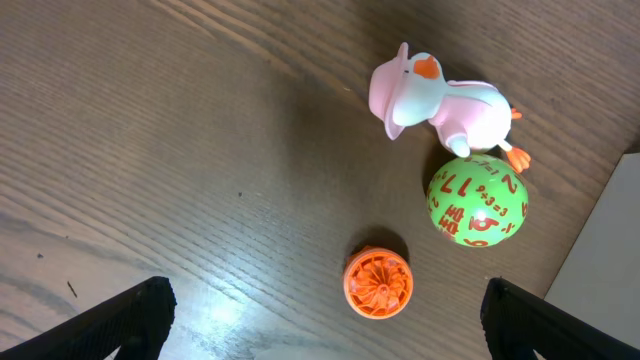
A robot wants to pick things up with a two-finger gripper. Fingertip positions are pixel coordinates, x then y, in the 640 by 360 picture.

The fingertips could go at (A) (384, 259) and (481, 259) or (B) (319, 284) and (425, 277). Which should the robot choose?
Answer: B

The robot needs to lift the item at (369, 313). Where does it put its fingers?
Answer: [[336, 306], [408, 248]]

